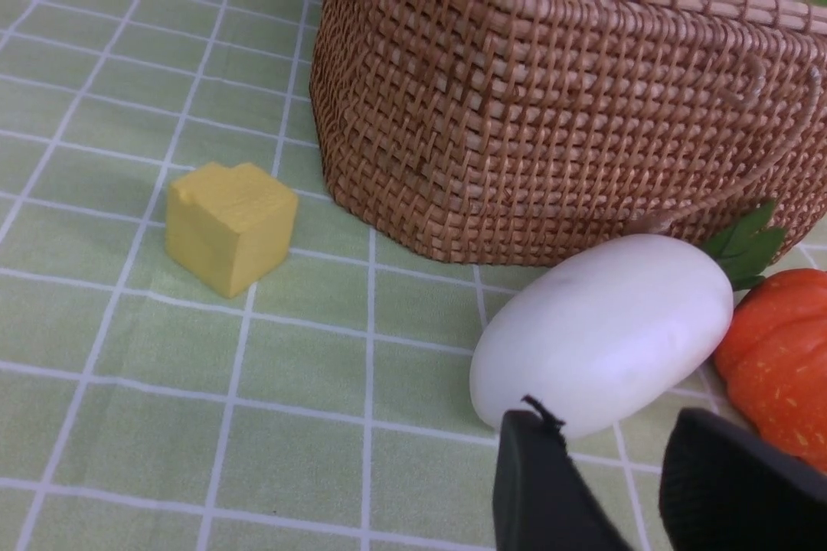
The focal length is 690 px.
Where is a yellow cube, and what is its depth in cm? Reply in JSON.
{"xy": [230, 203], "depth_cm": 25.0}
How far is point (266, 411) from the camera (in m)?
0.237
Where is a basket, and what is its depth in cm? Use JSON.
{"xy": [542, 127], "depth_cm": 26.0}
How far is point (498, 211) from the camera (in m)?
0.288
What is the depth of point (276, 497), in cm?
21.6
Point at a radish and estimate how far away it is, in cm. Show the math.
Position in the image: (614, 326)
Opposite edges: (587, 249), (673, 386)
Span in the image = sqrt((673 - 587)^2 + (386 - 249)^2) = 162 px
Actual span ≈ 5.6 cm
Depth = focal length * actual span / span in the image = 690 * 5.6 / 162 = 23.9 cm
